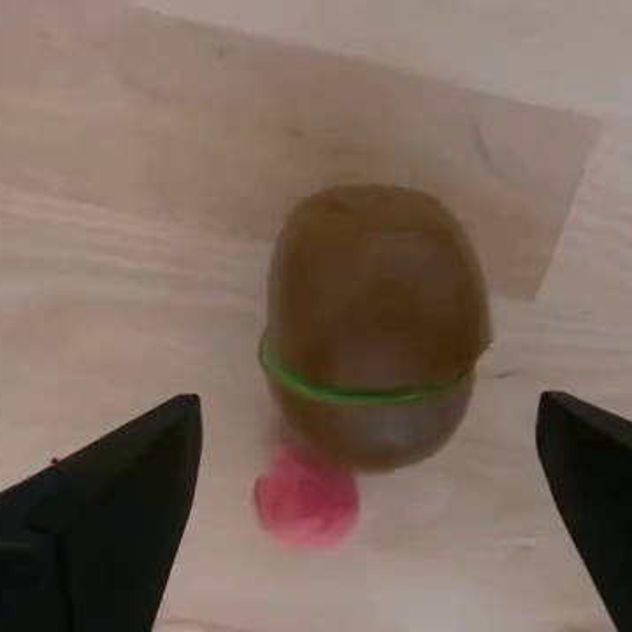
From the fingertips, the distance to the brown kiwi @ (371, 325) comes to 0.7 inches.
